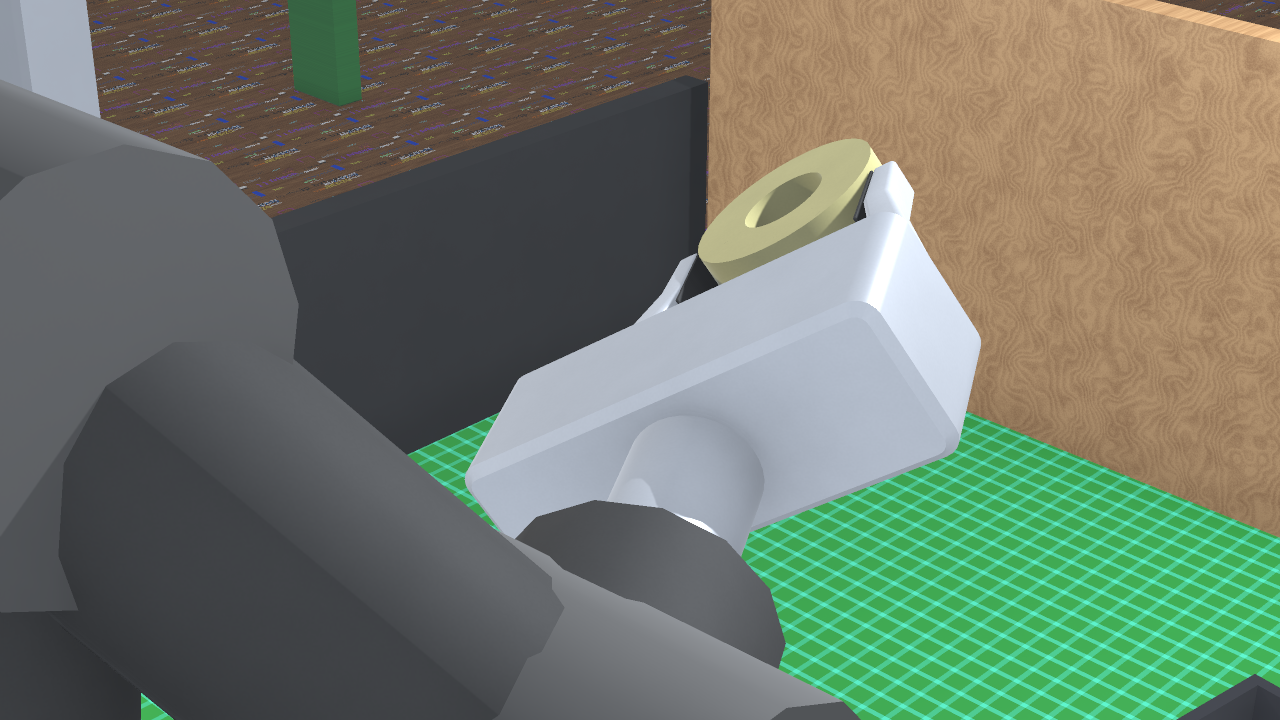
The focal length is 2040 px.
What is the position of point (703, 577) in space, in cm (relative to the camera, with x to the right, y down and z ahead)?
(1.6, 5.4, 50.7)

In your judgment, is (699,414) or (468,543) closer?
(468,543)

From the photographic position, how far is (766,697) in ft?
1.45

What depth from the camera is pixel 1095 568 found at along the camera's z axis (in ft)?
3.60

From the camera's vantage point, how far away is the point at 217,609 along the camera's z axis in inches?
17.29

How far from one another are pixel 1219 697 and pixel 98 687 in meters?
0.62

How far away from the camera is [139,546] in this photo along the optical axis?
0.44 m

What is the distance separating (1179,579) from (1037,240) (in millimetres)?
214

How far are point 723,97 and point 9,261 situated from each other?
93.8 centimetres

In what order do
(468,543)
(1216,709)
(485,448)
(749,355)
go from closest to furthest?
(468,543)
(749,355)
(485,448)
(1216,709)

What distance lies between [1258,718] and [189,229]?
2.259 ft

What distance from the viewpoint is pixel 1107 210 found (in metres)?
1.14

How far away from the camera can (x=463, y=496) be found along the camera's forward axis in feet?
3.82

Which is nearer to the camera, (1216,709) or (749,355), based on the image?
(749,355)

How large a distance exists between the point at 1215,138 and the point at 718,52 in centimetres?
35.3

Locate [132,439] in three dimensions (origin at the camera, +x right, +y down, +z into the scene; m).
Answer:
(-0.109, 0.017, 0.436)

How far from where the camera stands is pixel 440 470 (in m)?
1.19

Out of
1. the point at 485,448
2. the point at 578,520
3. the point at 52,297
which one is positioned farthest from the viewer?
the point at 485,448

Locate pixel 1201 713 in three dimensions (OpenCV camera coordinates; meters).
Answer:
(0.260, 0.164, 0.945)

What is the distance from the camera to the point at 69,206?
1.361 feet

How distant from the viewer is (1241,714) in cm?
96.5

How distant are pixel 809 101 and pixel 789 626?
36.9cm
